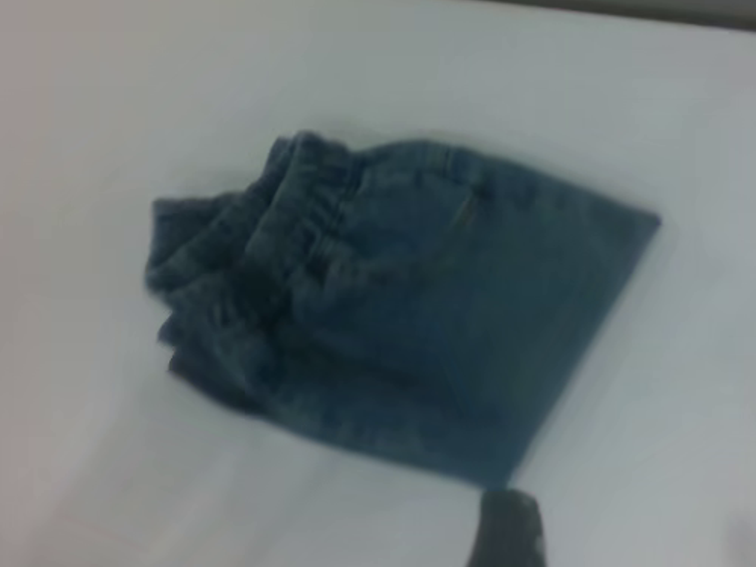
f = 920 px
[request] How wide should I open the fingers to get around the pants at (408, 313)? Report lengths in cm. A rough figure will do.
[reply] 21
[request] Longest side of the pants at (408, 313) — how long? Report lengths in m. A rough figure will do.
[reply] 0.30
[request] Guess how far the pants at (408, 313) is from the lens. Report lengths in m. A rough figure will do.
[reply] 0.58
